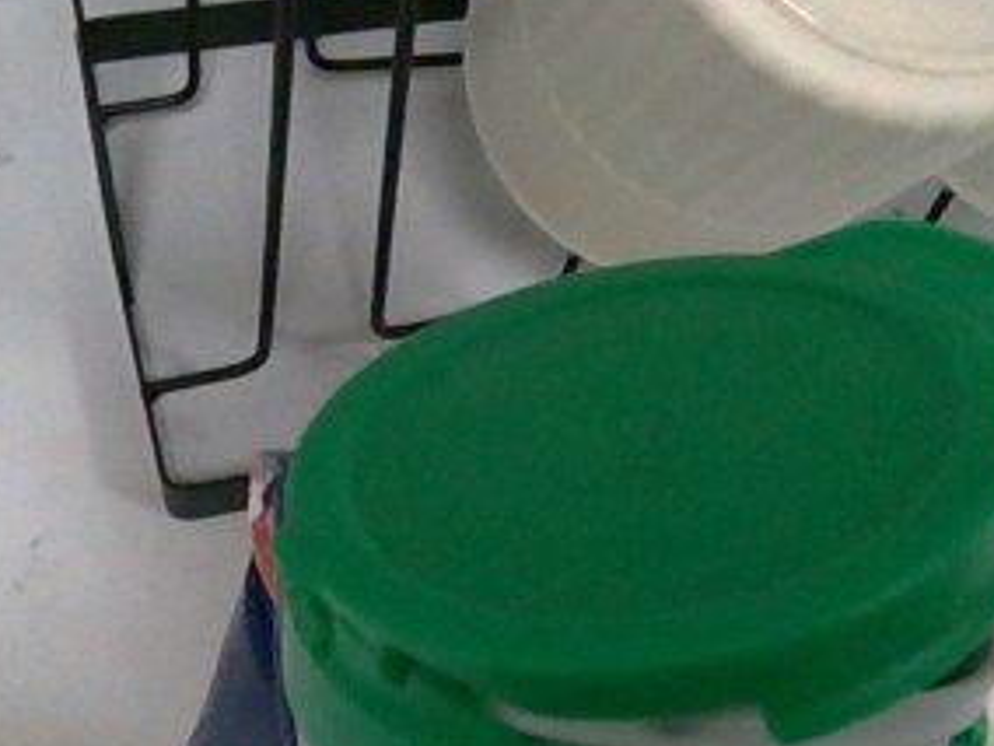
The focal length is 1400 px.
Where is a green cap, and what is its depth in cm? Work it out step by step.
Pixel: (726, 478)
Endpoints: (340, 393), (965, 657)
Apparent size = sqrt((965 - 340)^2 + (657 - 393)^2) = 678 px
Physical size: about 3.3 cm
Distance = focal length * physical size / apparent size = 1400 * 3.3 / 678 = 6.8 cm
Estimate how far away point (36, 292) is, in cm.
31.2
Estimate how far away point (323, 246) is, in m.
0.320
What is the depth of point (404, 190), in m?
0.323
